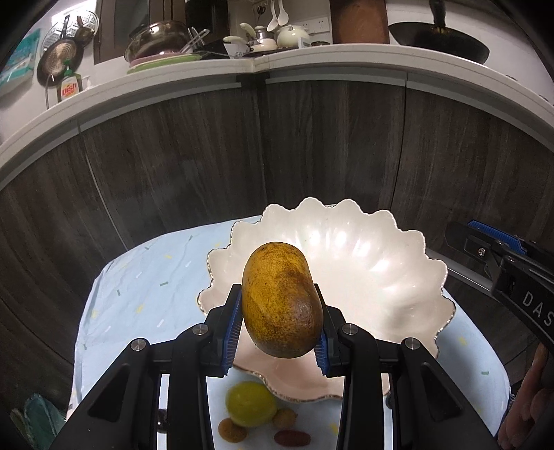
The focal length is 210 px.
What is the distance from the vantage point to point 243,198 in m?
0.62

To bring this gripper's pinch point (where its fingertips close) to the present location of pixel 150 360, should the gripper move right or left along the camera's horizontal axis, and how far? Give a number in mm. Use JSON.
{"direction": "left", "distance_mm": 46}

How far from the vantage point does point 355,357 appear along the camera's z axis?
0.06 metres

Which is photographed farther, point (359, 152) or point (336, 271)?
point (359, 152)

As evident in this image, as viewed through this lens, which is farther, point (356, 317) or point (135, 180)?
point (135, 180)

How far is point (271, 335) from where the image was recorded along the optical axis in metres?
0.08

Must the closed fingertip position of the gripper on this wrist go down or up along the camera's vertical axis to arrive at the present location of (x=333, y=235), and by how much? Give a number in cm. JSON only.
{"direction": "up", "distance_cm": 3.4}

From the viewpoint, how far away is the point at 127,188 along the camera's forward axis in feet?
1.18

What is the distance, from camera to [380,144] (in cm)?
35.1

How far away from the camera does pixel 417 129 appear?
281mm

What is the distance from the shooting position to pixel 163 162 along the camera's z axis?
0.40m

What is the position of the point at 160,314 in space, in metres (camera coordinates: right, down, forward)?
(-0.160, 0.112, 0.253)

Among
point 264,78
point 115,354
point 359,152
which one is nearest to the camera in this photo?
point 115,354

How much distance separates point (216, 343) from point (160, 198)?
0.45 m

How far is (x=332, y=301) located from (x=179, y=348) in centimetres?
22.9

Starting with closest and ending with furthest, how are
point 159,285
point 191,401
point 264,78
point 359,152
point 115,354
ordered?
point 191,401, point 115,354, point 159,285, point 359,152, point 264,78

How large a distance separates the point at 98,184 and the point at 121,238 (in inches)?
5.41

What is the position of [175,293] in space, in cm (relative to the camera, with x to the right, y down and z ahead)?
(-14.8, 8.7, 28.5)

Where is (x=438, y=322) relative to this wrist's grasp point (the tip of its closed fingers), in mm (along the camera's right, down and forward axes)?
(168, 55, 25)

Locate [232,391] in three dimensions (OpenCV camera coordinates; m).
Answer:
(-0.036, 0.137, 0.146)

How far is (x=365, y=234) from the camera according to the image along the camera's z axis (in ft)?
1.00

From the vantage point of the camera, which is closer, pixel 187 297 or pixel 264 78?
pixel 187 297

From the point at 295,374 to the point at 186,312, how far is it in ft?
0.55

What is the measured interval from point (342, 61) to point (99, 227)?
58.9 centimetres

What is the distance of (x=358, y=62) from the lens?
0.27 metres

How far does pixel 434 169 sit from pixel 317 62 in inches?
12.09

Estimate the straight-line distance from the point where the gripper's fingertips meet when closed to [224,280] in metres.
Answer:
0.13
